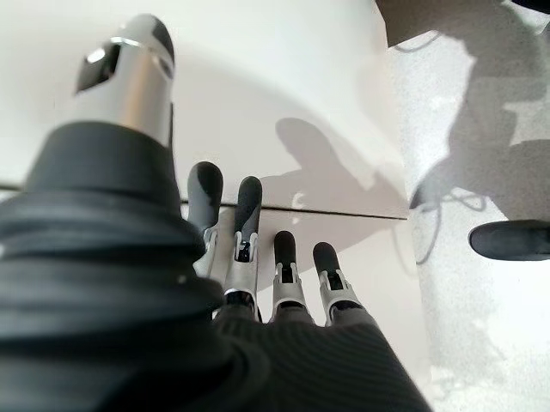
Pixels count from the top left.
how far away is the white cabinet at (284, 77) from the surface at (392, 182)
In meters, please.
approximately 0.308 m
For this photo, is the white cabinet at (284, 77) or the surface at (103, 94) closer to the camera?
the surface at (103, 94)
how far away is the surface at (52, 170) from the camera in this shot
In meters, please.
approximately 0.053 m
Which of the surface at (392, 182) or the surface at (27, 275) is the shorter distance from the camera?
the surface at (27, 275)
